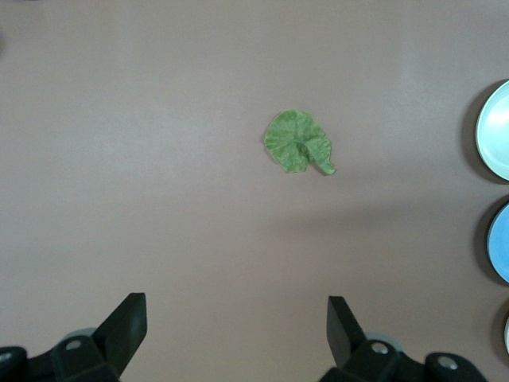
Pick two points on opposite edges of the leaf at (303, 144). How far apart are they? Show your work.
Real size: about 10.0 cm
Endpoints: (281, 165), (321, 130)
Apparent size = sqrt((321 - 281)^2 + (165 - 130)^2) = 53 px
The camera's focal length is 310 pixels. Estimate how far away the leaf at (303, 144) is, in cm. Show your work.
Distance = focal length * real size / apparent size = 310 * 10.0 / 53 = 58.5 cm
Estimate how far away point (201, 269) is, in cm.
62.0
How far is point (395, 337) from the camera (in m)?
0.633
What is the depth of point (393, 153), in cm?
58.9
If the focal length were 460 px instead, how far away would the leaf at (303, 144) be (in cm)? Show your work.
Distance = focal length * real size / apparent size = 460 * 10.0 / 53 = 86.8 cm
